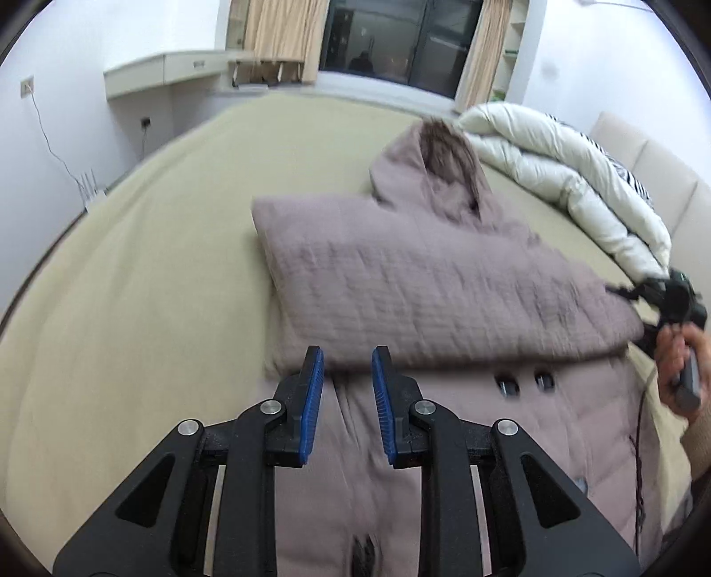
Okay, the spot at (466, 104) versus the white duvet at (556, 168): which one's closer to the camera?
The white duvet at (556, 168)
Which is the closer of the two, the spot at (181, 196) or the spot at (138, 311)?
The spot at (138, 311)
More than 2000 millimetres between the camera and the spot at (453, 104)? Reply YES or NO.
YES
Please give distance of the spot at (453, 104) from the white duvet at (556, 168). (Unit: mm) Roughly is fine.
2595 millimetres
